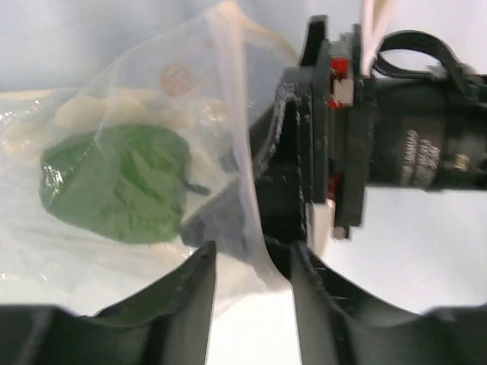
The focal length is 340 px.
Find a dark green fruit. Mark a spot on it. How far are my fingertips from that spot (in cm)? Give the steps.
Where the fingertips would meet: at (252, 243), depth ≈ 14.9 cm
Dark green fruit: at (118, 186), depth ≈ 23.3 cm
Forward = object depth - fingertip depth = 23.3 - 14.9 = 8.4 cm
Right of the fingertips ≈ -9.4 cm
Down from the fingertips ≈ -2.9 cm
Straight-line distance = sqrt(forward^2 + right^2 + down^2) = sqrt(8.4^2 + (-9.4)^2 + (-2.9)^2) = 12.9 cm
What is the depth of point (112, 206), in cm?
23.2
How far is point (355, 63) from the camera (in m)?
0.133
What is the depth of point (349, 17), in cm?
26.9
